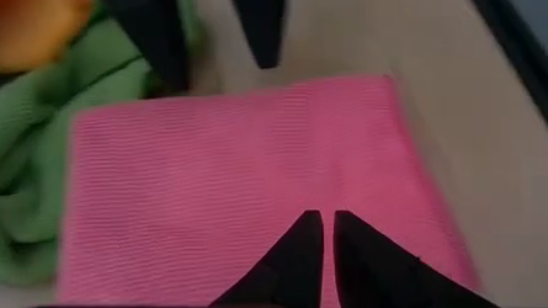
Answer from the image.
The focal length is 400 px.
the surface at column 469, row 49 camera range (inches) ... 8.4
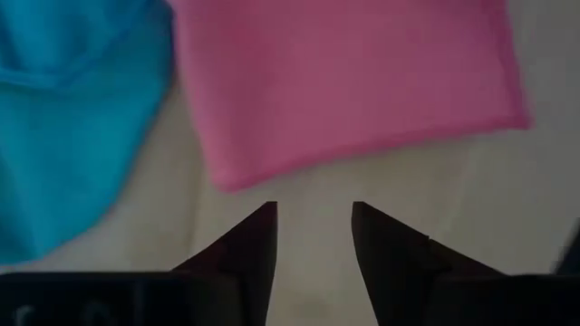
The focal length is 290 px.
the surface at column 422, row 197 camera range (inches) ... 6.1
